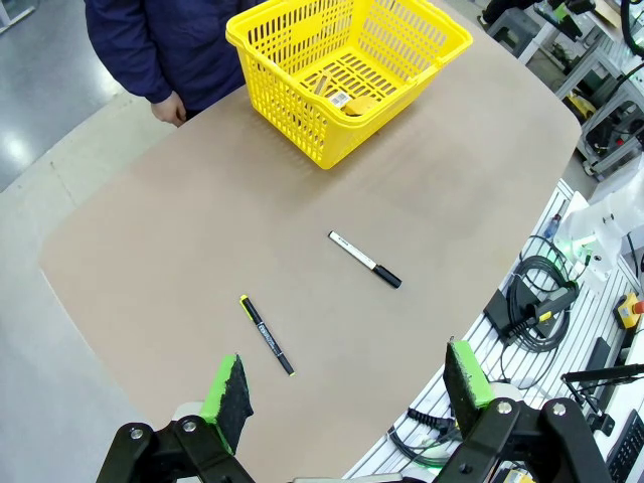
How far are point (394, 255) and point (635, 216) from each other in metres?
0.63

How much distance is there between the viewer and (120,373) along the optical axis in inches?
17.85

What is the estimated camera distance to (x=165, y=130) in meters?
1.57

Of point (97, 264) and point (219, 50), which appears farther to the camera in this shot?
point (219, 50)

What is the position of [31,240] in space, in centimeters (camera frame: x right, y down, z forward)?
(-133.2, -2.1, 129.3)

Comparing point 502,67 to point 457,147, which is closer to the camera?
point 457,147

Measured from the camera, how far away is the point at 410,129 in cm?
66.9

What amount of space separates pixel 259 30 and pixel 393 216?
37.5 cm

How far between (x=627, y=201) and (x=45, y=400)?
2069mm

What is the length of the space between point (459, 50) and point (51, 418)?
1.79 meters

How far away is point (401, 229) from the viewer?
597 millimetres

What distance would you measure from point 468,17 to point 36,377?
359.2 centimetres

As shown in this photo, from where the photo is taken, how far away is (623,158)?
1898 mm

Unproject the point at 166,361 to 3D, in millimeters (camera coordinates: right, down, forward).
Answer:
(-223, 167, 473)

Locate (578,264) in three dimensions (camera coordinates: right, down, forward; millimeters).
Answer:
(686, 50, 808)

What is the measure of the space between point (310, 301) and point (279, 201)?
0.17 meters

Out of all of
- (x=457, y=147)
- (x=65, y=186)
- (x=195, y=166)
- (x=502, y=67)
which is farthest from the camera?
(x=65, y=186)

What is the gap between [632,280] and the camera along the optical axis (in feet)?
2.82

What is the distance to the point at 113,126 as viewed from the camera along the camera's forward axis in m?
1.53

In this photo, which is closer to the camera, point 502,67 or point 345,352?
point 345,352

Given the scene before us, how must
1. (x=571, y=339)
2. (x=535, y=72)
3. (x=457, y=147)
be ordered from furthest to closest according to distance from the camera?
(x=535, y=72) → (x=571, y=339) → (x=457, y=147)

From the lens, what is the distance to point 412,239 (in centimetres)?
59.4

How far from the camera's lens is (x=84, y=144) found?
4.853 feet
